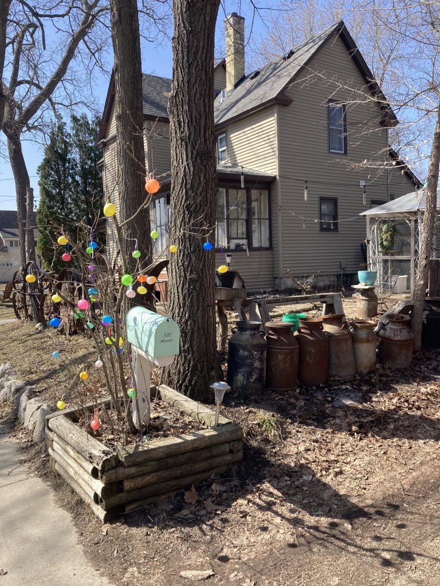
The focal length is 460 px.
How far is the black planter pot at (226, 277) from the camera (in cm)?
650.8
